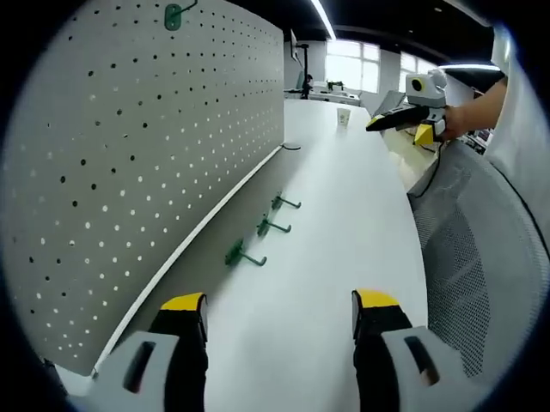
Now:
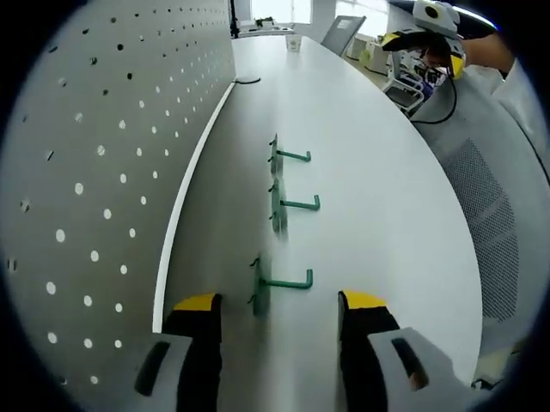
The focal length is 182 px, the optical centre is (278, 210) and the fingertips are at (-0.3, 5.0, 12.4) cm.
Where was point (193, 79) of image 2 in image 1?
[239, 131]
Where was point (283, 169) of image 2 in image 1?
[279, 208]
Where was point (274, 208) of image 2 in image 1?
[263, 222]
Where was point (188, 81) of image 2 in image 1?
[233, 133]
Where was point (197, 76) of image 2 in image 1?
[243, 130]
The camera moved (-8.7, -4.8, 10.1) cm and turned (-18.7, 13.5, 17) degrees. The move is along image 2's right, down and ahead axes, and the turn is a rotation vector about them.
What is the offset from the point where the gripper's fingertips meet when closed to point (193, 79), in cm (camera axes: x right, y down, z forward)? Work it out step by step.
Match in image 1: (239, 131)
Lens distortion: too large to triangulate
Depth by eye ≈ 15.3 cm
Right of the camera ≈ -9.7 cm
Down from the camera ≈ -15.1 cm
From the fingertips = (right, down, depth) - fingertips = (-9.7, -15.1, 15.3) - (-0.3, 5.0, 12.4) = (-9.4, -20.1, 2.9) cm
Between the fingers? no
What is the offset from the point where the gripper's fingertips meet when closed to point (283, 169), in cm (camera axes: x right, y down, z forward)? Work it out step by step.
Match in image 1: (279, 208)
Lens distortion: small
Corrected for the turn = (279, 208) rotated by (18.7, -13.5, -17) degrees = (224, 152)
Parallax in x = 224 - 283 = -59 px
Pixels from centre = 224 - 278 = -54 px
Depth = (focal length · move right - pixels from centre · move ahead) / parallax = (182 · (-8.7) - (-54) · 10.1) / (-59) = (-1583.4 - (-545.4)) / (-59) = -1038 / (-59) = 17.6 cm
Right of the camera = (x - centre x) · depth / focal length = (283 - 278) · 17.6 / 182 = 0.5 cm
Down from the camera = (y - centre y) · depth / focal length = (169 - 210) · 17.6 / 182 = -4.0 cm
From the fingertips = (right, down, depth) - fingertips = (0.5, -4.0, 17.6) - (-0.3, 5.0, 12.4) = (0.8, -9.0, 5.2) cm
Between the fingers? no
